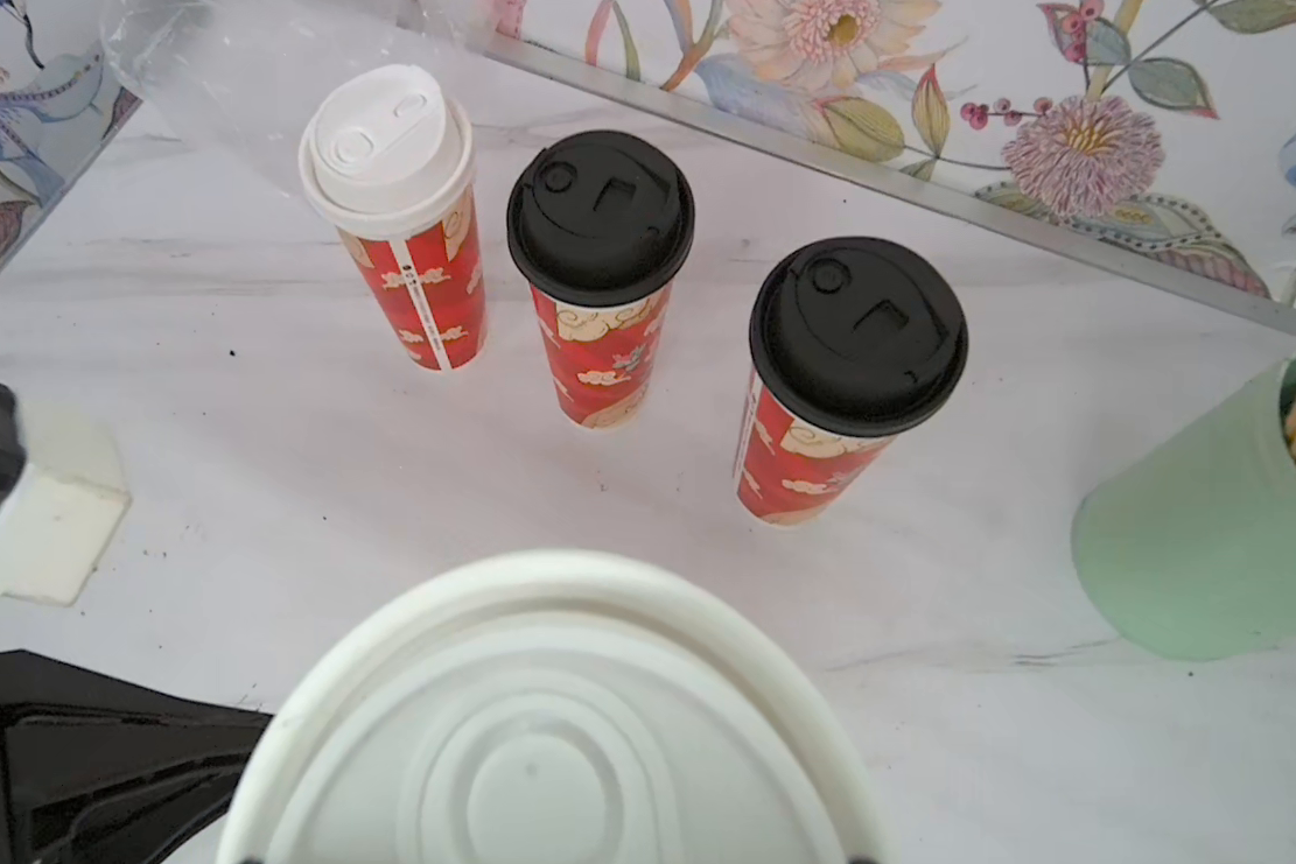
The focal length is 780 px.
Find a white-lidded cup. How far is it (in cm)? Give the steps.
Location: (384, 159)
Opposite edges: (352, 256), (473, 179)
Apparent span = √((473 - 352)² + (256 - 179)²) = 143 px
Real span ≈ 7.3 cm
Distance = focal length × real span / apparent span = 780 × 7.3 / 143 = 39.8 cm
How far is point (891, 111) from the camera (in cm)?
56.7
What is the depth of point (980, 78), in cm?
52.0
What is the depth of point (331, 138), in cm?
38.0
